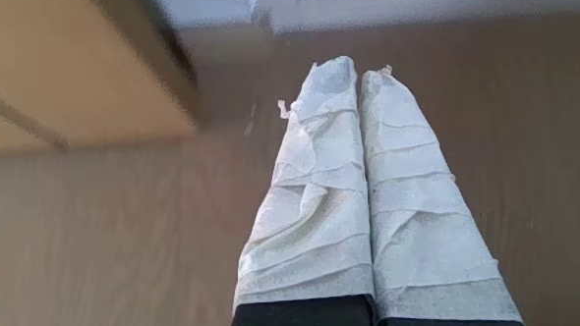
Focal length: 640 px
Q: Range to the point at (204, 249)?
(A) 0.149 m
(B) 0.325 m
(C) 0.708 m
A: C
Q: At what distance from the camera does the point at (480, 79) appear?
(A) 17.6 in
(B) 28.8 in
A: B
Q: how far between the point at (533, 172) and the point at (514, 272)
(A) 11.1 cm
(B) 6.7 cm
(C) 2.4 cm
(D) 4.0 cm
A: A
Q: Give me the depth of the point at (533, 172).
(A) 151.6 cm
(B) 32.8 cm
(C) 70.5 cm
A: C
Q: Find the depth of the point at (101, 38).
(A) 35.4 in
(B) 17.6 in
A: B
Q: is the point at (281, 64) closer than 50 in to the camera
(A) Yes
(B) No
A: A
